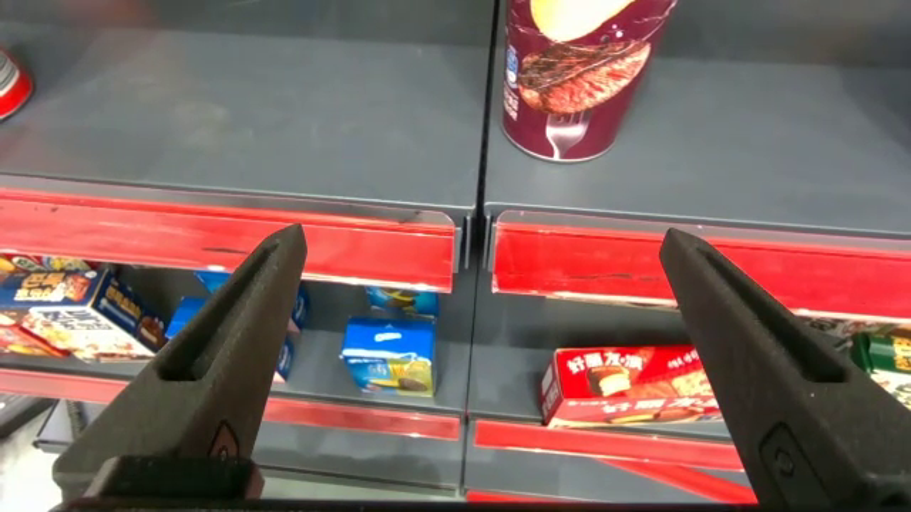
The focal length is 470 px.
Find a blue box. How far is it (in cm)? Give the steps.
Pixel: (387, 349)
Opposite edges: (340, 355), (433, 358)
Size in pixels = √((433 - 340)² + (358 - 355)²) = 93 px
Physical size ≈ 9.7 cm
Distance from the camera = focal length · physical size / size in pixels = 470 · 9.7 / 93 = 49.0 cm
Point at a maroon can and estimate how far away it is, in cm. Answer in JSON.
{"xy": [580, 41], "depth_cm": 19.3}
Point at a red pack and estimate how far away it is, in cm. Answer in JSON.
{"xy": [612, 384], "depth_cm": 47.0}
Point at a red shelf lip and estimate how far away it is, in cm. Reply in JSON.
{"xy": [365, 249], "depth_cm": 24.2}
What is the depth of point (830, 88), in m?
0.272
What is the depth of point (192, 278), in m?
0.660
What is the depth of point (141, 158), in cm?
25.9
